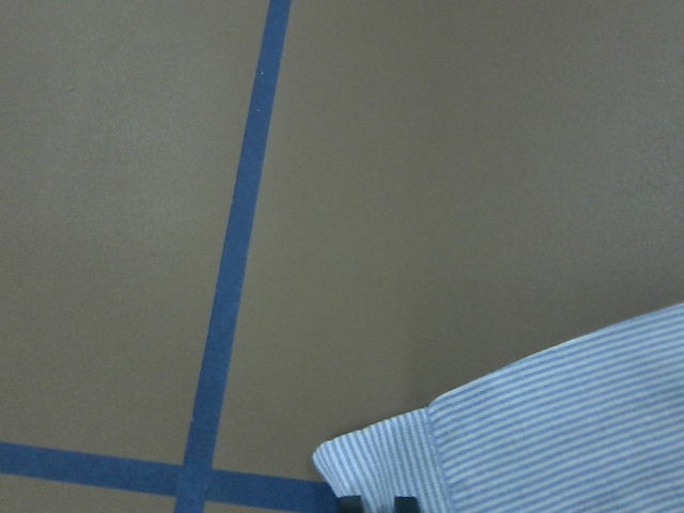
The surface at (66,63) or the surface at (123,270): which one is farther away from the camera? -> The surface at (66,63)
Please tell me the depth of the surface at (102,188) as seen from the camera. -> ~8.1 inches
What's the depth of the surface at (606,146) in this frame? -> ~8.0 inches
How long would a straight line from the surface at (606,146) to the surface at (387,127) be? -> ~3.6 inches
